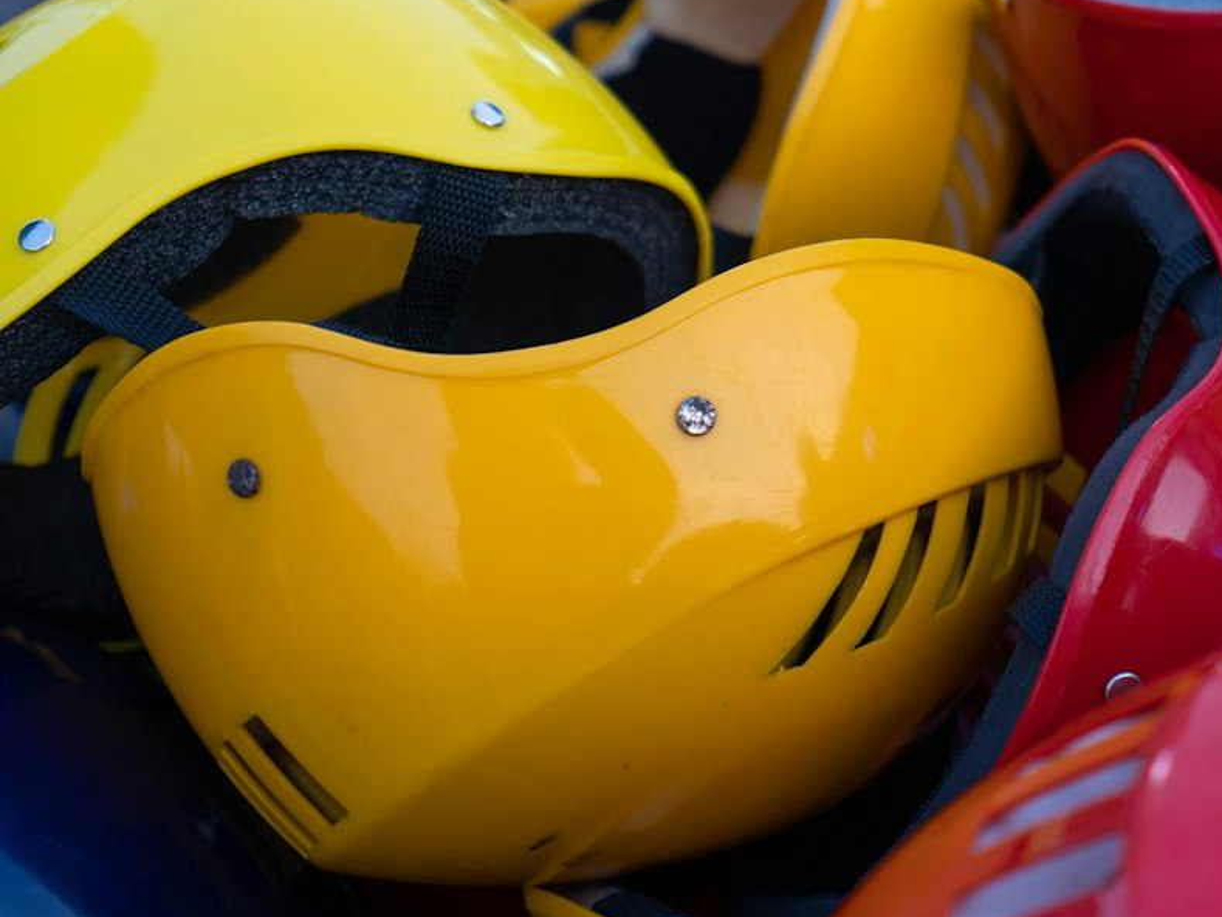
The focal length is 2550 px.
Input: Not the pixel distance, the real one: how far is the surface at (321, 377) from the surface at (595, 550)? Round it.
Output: 4 inches
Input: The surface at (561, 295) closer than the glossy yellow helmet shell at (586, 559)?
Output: no
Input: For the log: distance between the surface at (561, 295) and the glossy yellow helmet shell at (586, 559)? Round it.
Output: 9 inches
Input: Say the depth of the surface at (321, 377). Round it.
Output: 28 inches
